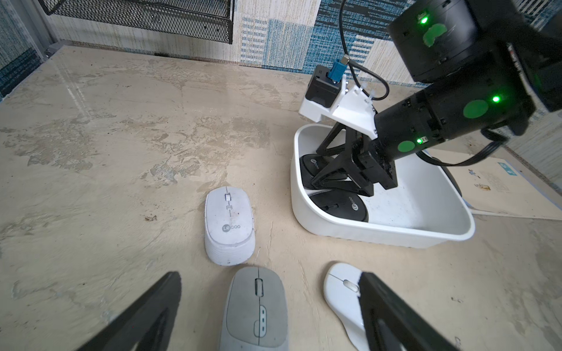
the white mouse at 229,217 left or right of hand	Left.
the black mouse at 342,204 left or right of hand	Right.
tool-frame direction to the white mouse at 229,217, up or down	Down.
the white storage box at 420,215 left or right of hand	Right.
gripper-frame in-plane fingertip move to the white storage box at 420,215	Right 24 centimetres, down 12 centimetres.
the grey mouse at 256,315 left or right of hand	Left.
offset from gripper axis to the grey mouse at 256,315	Left 1 centimetre, down 10 centimetres.
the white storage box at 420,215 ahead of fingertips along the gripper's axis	19 centimetres.
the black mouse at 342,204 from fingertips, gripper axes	Right 9 centimetres, down 7 centimetres, forward 15 centimetres.
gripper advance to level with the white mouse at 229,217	12 centimetres.
